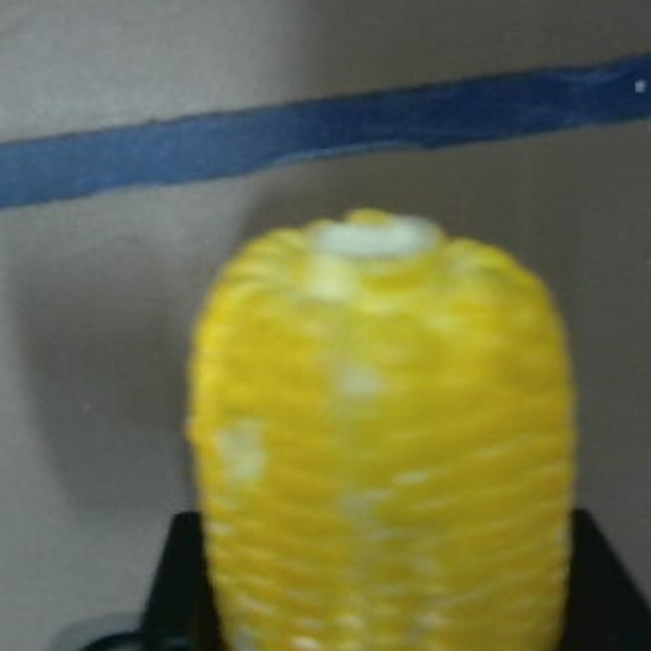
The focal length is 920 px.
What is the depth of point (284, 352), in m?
0.111
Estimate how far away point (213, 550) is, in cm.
12.7
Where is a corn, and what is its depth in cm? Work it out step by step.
Pixel: (384, 435)
Endpoints: (197, 457), (572, 457)
Size in pixels = 572 − 197 = 375 px
True size ≈ 4.9 cm
Depth = focal length × true size ÷ size in pixels = 920 × 4.9 ÷ 375 = 12.0 cm
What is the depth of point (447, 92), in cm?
14.0
